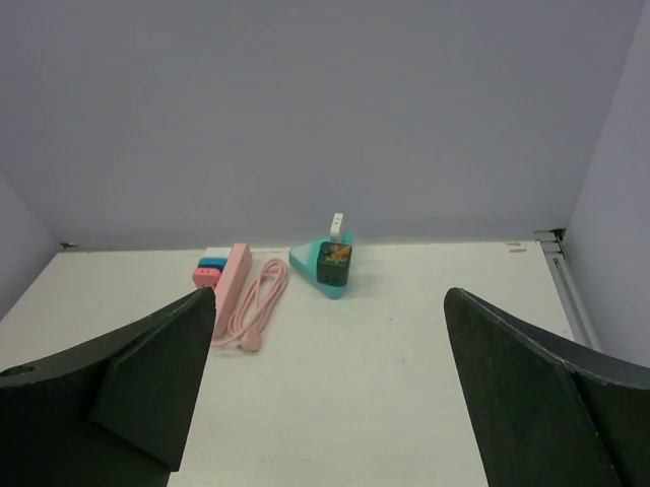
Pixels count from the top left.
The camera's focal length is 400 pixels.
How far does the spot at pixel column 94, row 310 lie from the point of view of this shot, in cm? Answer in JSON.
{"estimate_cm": 80.7}

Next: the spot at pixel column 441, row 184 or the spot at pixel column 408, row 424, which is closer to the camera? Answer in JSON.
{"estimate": "spot at pixel column 408, row 424"}

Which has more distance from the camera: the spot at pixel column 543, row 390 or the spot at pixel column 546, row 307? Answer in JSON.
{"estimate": "spot at pixel column 546, row 307"}

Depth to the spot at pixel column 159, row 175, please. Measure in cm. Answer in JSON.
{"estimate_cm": 80.6}

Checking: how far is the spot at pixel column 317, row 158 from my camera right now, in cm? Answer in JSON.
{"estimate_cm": 73.6}

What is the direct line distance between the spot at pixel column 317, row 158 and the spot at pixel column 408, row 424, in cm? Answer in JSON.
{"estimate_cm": 47.0}

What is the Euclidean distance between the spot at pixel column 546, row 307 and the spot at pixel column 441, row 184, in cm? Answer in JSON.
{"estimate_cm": 28.1}

